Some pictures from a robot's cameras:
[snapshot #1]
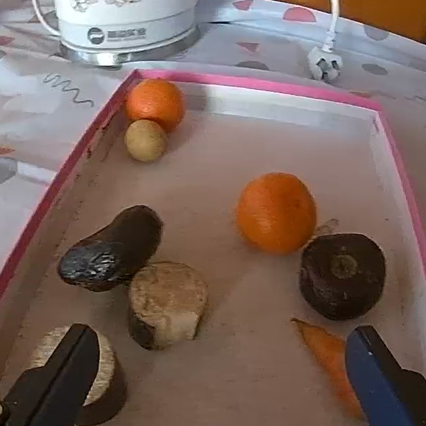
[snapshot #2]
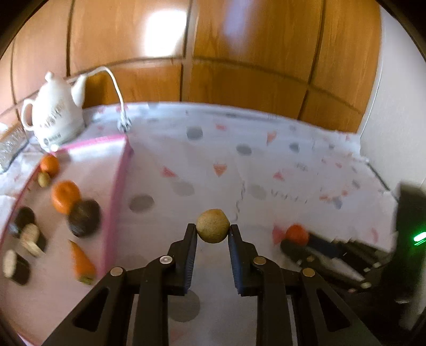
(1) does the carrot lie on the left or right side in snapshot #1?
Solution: Right.
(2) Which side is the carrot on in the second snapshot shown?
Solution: Left.
